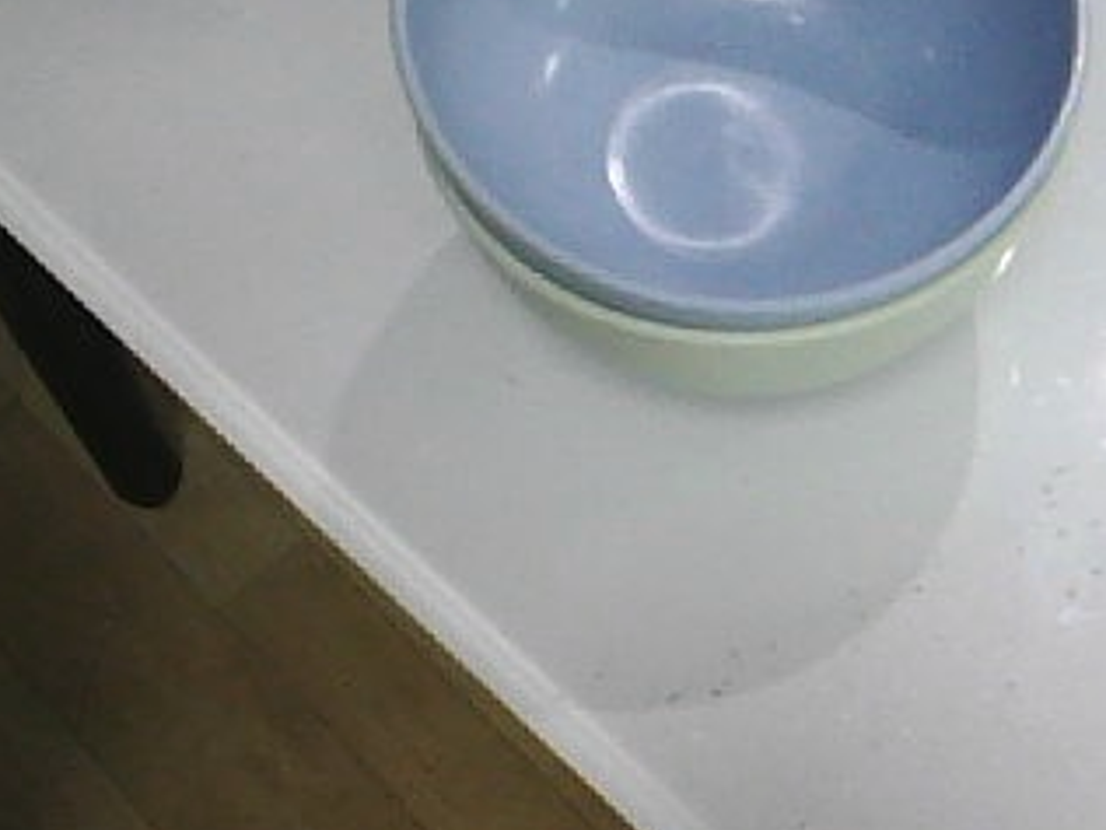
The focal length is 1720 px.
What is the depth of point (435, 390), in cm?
38.8
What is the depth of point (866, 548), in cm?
37.0
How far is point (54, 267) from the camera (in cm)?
40.8
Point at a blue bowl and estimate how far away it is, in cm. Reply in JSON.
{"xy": [743, 71], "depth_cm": 39.3}
